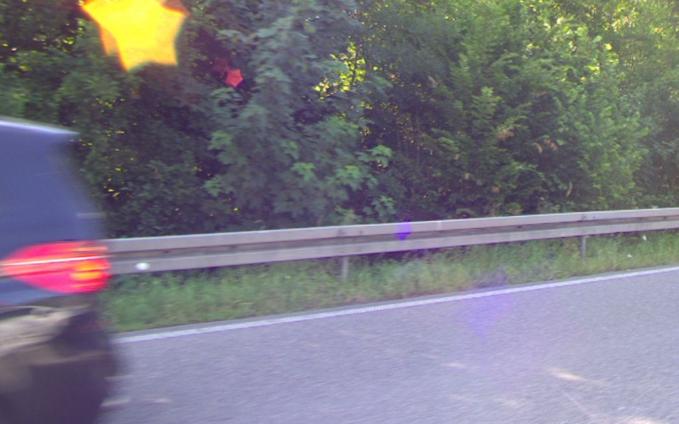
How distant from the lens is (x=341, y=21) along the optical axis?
8.57m

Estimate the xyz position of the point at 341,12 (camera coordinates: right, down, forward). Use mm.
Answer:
(19, -2292, 8044)

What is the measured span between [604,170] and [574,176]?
1.58 ft

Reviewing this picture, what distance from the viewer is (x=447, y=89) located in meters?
10.9

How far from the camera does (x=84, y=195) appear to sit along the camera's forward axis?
285 cm

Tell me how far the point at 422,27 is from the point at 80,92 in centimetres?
558

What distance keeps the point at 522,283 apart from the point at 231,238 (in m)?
5.14

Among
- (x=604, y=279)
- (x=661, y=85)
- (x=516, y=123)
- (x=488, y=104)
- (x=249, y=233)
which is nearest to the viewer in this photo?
(x=249, y=233)

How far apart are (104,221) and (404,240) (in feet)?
16.8

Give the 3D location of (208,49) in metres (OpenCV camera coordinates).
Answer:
(-2.15, -2.54, 10.99)

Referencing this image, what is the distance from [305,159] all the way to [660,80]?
11.0 meters

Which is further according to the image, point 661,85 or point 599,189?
point 661,85

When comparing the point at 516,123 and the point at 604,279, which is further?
the point at 516,123

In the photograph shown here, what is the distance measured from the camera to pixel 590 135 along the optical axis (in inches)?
437

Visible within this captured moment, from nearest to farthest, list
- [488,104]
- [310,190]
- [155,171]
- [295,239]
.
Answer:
[155,171]
[295,239]
[310,190]
[488,104]

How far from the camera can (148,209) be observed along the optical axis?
294cm

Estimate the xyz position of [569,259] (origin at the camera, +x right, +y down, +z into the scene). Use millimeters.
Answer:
(2879, 552, 8800)

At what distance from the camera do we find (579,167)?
11.5m

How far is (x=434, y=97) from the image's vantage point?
11.5m

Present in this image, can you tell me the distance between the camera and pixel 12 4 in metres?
8.72

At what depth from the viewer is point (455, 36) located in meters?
11.9

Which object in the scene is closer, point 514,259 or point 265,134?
point 265,134

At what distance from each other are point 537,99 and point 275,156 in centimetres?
531
